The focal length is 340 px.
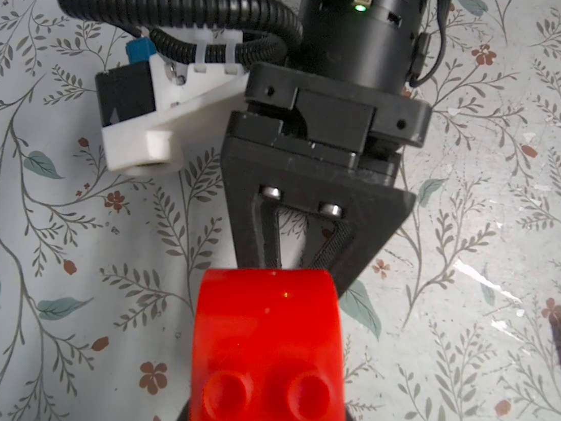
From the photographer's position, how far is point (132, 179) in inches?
9.06

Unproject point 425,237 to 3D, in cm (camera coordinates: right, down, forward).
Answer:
(9.2, 1.6, 22.5)

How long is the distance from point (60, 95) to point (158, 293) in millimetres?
165

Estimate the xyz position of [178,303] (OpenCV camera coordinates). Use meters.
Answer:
(-0.063, 0.053, 0.204)

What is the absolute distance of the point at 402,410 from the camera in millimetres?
190

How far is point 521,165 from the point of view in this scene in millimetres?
245

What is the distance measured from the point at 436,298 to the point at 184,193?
17.1 centimetres

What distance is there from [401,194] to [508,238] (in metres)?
0.147

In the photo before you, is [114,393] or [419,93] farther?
[419,93]

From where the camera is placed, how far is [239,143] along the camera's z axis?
0.410 feet

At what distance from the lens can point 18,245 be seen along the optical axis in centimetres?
21.2

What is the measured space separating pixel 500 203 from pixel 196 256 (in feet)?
0.661

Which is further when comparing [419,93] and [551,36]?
[551,36]

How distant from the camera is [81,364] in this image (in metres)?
0.190

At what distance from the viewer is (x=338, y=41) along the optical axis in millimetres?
138

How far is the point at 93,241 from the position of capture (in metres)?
0.214

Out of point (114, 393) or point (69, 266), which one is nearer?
point (114, 393)

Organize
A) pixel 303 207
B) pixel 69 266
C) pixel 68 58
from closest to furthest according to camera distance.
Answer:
pixel 303 207 → pixel 69 266 → pixel 68 58

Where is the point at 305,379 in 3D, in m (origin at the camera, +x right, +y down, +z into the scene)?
(0.005, 0.032, 0.069)

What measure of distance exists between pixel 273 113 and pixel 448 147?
16.7 cm

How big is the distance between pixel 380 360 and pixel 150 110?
0.175 m

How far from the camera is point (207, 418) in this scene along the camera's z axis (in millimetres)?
67

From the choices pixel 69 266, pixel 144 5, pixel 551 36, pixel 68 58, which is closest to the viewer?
pixel 144 5
